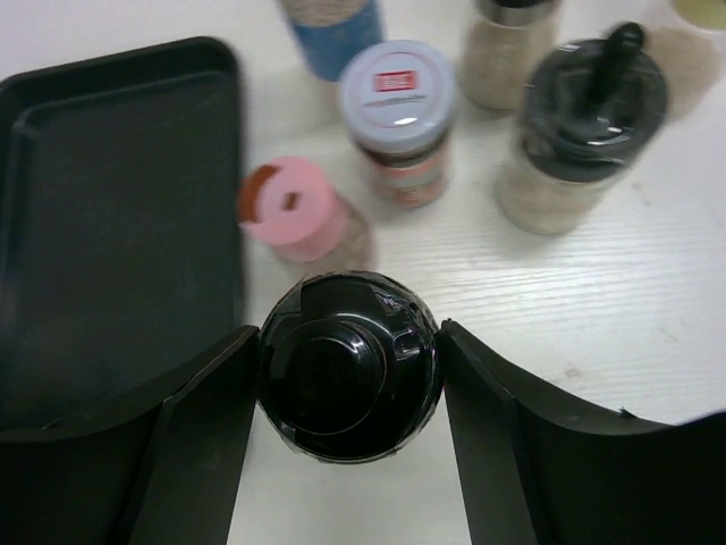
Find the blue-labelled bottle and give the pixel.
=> <330, 19>
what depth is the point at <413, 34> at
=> 13.6 in
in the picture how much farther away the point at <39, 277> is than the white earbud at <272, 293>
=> not visible
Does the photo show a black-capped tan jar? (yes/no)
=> yes
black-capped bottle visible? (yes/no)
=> yes
